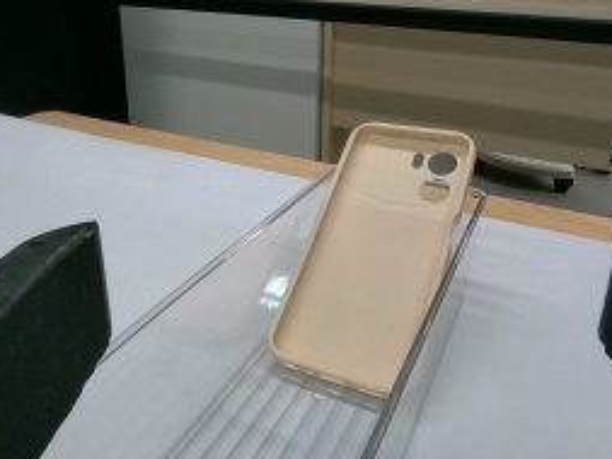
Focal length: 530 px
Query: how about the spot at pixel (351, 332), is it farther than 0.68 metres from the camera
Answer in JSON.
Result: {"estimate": false}
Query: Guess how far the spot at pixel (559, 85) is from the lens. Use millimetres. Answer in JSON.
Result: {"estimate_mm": 1305}
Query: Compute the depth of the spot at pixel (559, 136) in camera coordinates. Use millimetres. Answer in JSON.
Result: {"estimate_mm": 1362}
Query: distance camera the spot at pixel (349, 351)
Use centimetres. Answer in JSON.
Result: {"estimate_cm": 27.1}
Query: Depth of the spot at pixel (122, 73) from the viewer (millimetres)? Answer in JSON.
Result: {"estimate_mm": 1591}
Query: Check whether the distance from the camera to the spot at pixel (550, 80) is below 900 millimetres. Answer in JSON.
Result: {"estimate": false}
